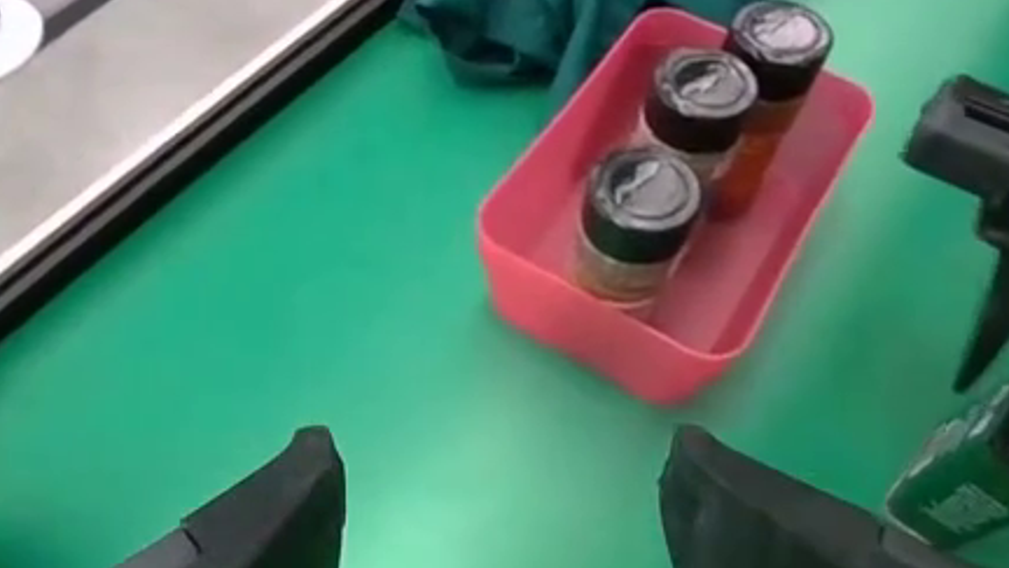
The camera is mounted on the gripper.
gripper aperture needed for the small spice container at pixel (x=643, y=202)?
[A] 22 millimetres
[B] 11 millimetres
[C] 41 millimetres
C
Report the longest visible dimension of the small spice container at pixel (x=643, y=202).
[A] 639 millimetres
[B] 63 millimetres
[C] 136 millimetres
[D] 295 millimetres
B
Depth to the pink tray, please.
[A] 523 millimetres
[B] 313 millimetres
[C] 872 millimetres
B
